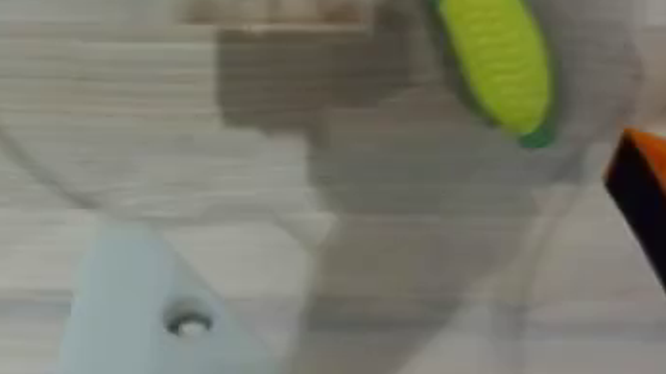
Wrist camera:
Q1. how far is the point at (661, 91) from the point at (250, 71) in real life
I need it in inches. Return JSON.
A1. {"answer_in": 7.4}

Q2. At which pixel can you see the corn, and how far away, in inches? Return JSON.
A2. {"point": [498, 33], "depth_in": 11.6}

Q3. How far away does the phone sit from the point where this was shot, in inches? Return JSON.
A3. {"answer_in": null}

